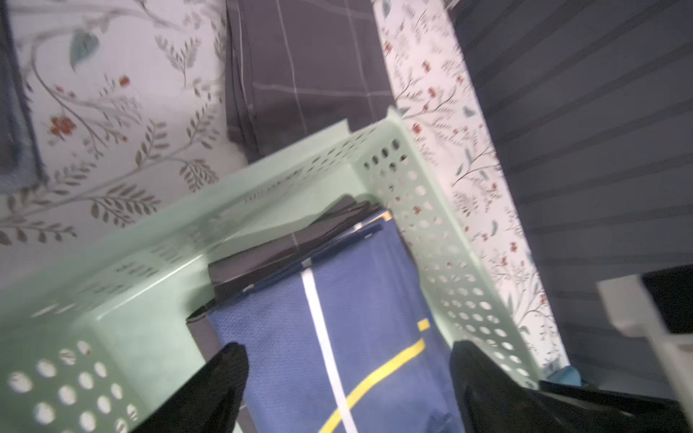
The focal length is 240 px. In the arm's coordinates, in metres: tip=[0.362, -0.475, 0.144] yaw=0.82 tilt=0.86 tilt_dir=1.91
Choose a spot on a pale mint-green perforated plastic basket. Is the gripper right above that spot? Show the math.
Pale mint-green perforated plastic basket: pixel (99, 349)
Going straight down, the gripper lands at: (287, 323)
Offset right in the image ≈ -0.109 m
Offset up in the image ≈ -0.012 m
Image right, in the arm's axes = (cos(yaw), sin(yaw)) = (cos(0.82), sin(0.82)) = (0.682, 0.731)
Image up, in the arm's axes = (-sin(yaw), cos(yaw)) = (-0.731, 0.682)
Move = offset right × image right + offset up × image up = -0.109 × (0.682, 0.731) + (-0.012) × (-0.731, 0.682) = (-0.066, -0.088) m
Goal = tip + move = (0.362, -0.475) + (-0.066, -0.088) = (0.296, -0.563) m
Distance to move = √((-0.066)² + (-0.088)²) = 0.110 m
Lined up (within 0.02 m)? 0.110 ≥ 0.02, so no
